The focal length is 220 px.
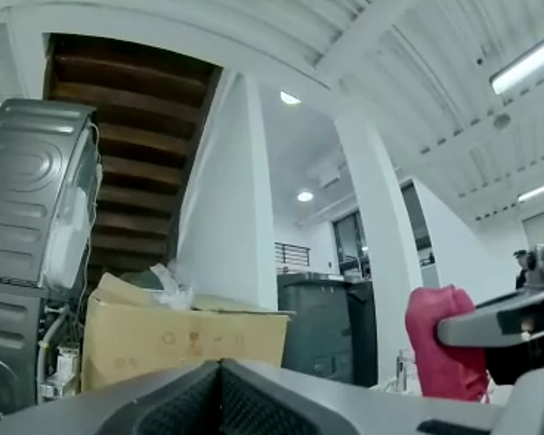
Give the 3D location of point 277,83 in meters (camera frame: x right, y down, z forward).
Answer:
(0.073, -1.009, 1.620)

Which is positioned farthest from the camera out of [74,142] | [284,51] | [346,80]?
[346,80]

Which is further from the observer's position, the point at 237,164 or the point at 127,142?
the point at 127,142

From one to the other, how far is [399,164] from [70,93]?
349.1 centimetres

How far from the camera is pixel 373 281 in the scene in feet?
4.480

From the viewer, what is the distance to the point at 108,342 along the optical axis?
34.7 cm

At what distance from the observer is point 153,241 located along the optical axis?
218.0 cm

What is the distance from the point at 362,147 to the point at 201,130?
4.120 feet

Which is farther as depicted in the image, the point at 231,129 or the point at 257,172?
the point at 231,129

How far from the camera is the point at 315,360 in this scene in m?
0.983

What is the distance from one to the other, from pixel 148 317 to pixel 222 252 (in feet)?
2.816

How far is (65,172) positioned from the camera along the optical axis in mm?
636

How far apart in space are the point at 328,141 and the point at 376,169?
1351 millimetres

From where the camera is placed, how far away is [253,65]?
146.3 cm

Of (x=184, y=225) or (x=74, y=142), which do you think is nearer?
(x=74, y=142)

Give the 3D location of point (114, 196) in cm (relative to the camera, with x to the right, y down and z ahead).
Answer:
(-138.5, -23.8, 168.7)

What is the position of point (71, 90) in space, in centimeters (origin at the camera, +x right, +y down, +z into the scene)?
(-139.0, -102.6, 114.9)

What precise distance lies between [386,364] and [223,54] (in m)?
2.169

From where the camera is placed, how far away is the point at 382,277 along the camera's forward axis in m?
1.323

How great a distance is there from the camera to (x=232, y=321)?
510mm

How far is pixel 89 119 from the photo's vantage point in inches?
30.91

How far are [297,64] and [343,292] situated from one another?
5.227ft

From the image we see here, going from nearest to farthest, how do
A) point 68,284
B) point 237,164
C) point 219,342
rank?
point 219,342
point 68,284
point 237,164
